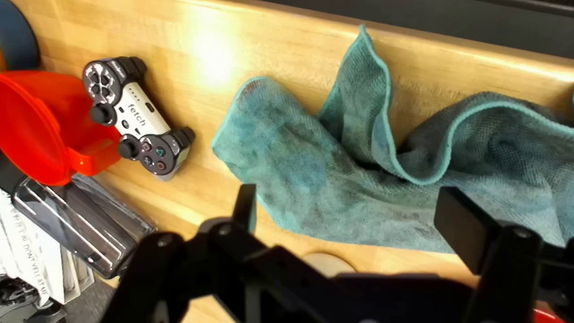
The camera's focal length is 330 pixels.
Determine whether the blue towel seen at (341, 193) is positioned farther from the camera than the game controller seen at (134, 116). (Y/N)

N

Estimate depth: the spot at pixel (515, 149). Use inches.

approximately 8.5in

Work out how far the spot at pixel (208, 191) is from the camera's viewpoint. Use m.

approximately 0.408m

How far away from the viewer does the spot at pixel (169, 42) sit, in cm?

approximately 32.8cm

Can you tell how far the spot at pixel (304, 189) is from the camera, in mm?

approximately 302mm

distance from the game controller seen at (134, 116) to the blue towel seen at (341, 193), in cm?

approximately 22.7cm

